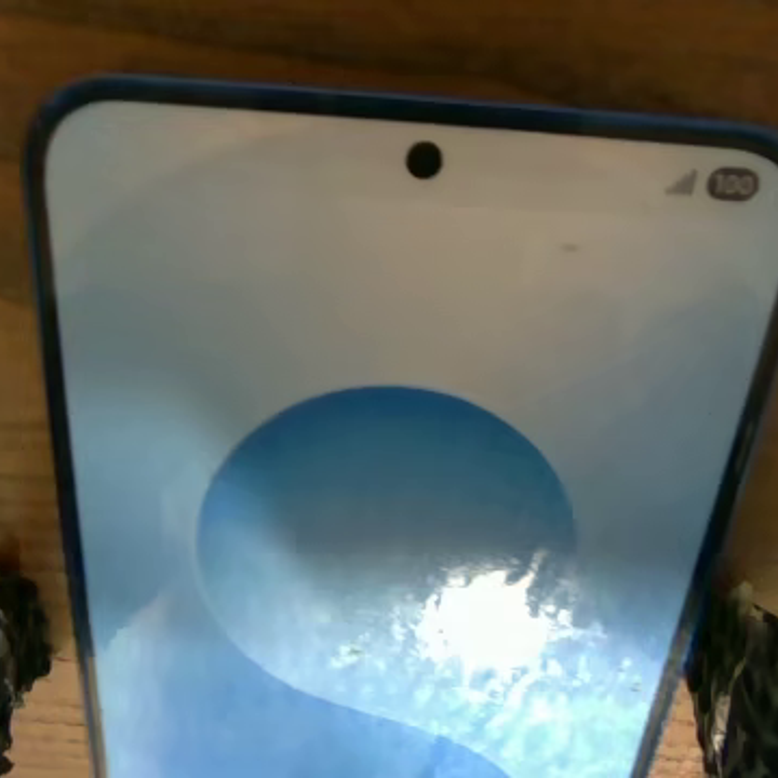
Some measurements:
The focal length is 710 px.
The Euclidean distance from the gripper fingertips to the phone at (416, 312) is 0.049 m.
